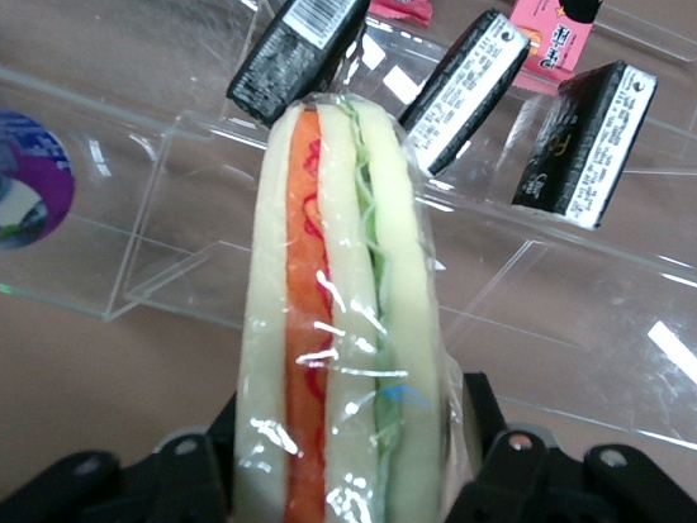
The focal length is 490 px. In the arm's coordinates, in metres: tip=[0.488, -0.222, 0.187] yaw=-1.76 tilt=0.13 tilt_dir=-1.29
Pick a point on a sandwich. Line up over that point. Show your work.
Sandwich: pixel (342, 418)
Where the gripper would land: (370, 389)
Offset right in the image ≈ -0.009 m
Offset up in the image ≈ 0.008 m (measured parallel to the ground, though from here the point appears below the landing spot)
Image right, in the arm's axes = (cos(yaw), sin(yaw)) = (cos(-1.76), sin(-1.76)) = (-0.188, -0.982)
Image up, in the arm's axes = (-sin(yaw), cos(yaw)) = (0.982, -0.188)
Move = offset right · image right + offset up · image up = -0.009 · (-0.188, -0.982) + 0.008 · (0.982, -0.188) = (0.010, 0.007) m
New position = tip + move = (0.488, -0.222) + (0.010, 0.007) = (0.498, -0.215) m
Distance to move = √(0.010² + 0.007²) = 0.012 m
Lined up before the move (within 0.02 m)? 0.012 < 0.02, so yes
